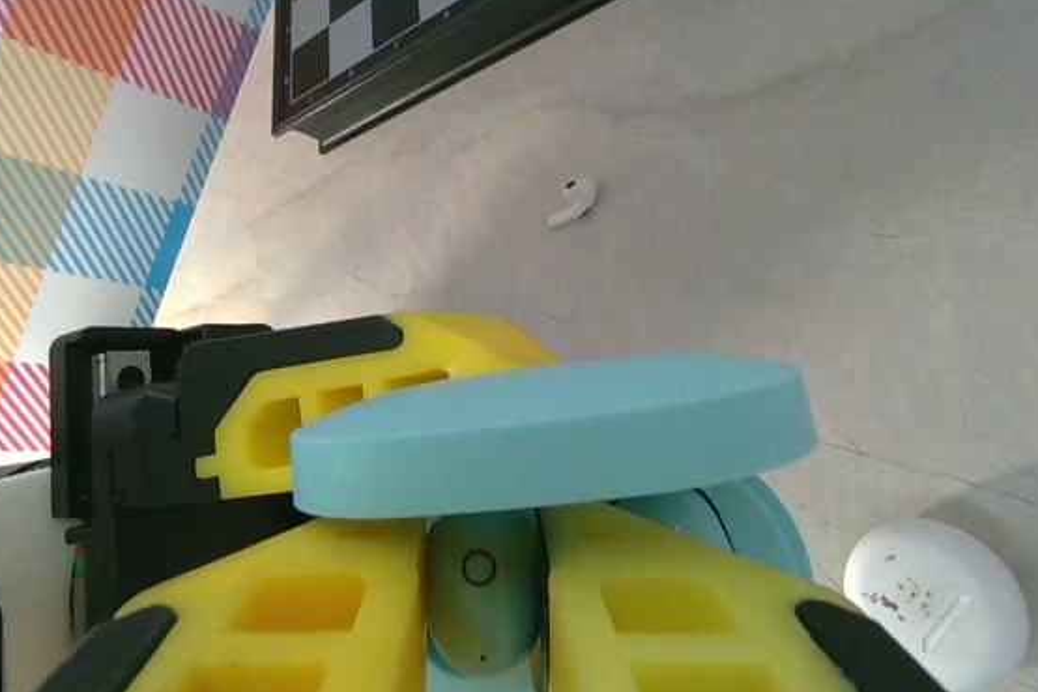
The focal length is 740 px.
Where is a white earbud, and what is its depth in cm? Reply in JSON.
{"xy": [573, 195], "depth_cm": 35.7}
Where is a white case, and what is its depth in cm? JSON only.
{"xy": [934, 614], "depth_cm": 22.3}
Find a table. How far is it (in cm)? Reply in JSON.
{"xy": [857, 174], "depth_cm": 28.4}
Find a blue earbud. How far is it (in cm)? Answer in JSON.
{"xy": [481, 578], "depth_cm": 8.1}
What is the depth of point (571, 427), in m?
0.067
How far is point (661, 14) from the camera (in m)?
0.359
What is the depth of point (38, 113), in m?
0.580
